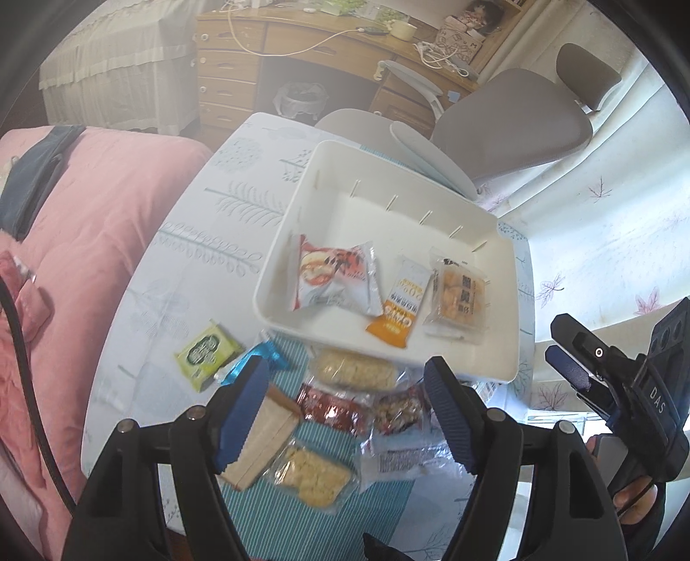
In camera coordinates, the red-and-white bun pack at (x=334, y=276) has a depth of 27 cm.
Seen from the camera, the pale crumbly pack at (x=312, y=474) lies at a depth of 23 cm.
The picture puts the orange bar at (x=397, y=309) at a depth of 33 cm.
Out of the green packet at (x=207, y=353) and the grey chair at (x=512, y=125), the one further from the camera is the grey chair.
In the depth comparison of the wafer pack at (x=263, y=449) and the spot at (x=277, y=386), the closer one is the wafer pack at (x=263, y=449).
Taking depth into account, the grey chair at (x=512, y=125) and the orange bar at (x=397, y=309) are 58 cm apart.
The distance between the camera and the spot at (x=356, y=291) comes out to 28 cm.
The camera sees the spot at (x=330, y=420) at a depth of 26 cm.
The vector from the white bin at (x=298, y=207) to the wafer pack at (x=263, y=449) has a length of 26 cm.
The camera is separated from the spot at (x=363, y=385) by 25 cm.
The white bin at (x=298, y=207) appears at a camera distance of 28 cm.
